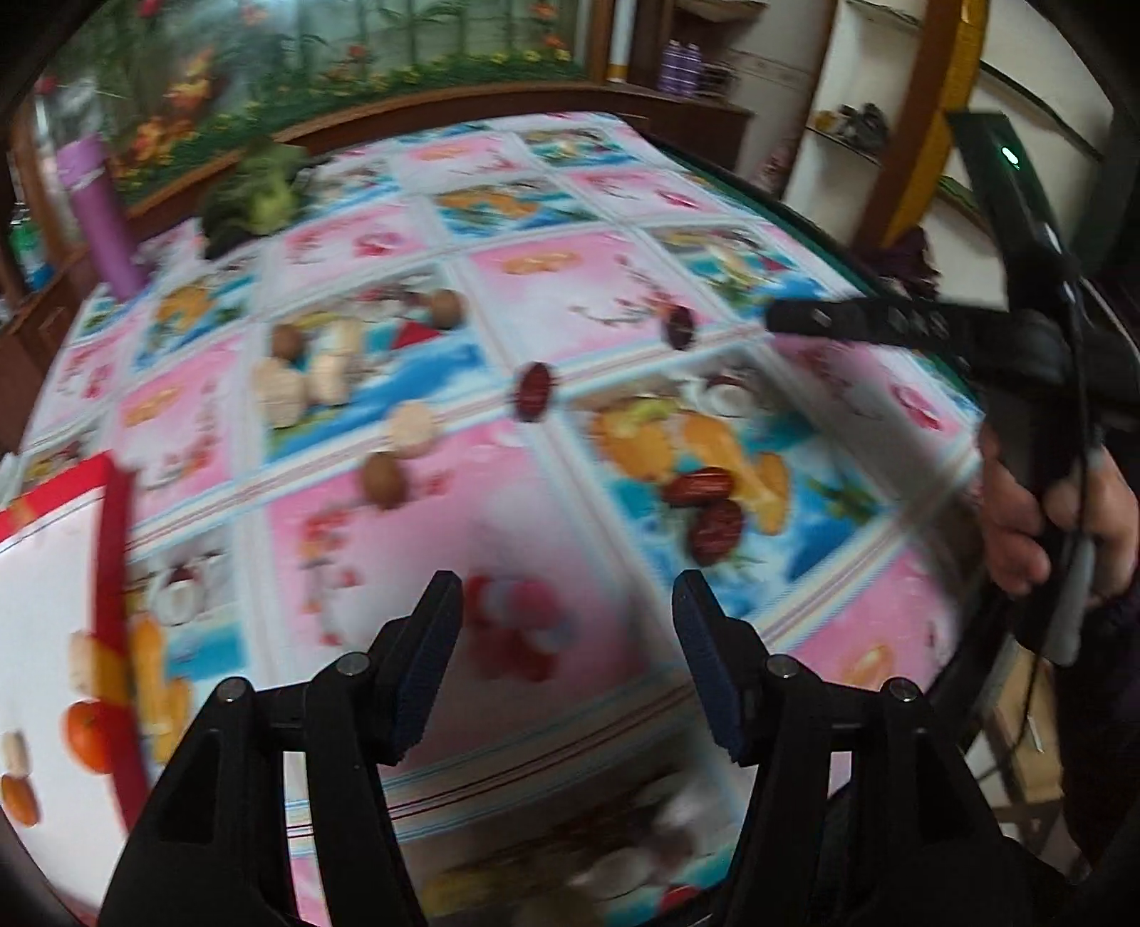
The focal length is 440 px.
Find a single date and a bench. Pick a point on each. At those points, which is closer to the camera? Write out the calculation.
Single date: pixel (535, 391), depth ≈ 19.0 cm
Bench: pixel (683, 117), depth ≈ 106.6 cm
Compare the depths: 19.0 < 106.6
Answer: single date
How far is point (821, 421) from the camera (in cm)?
21.1
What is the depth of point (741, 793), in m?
0.11
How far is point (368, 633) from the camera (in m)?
0.14
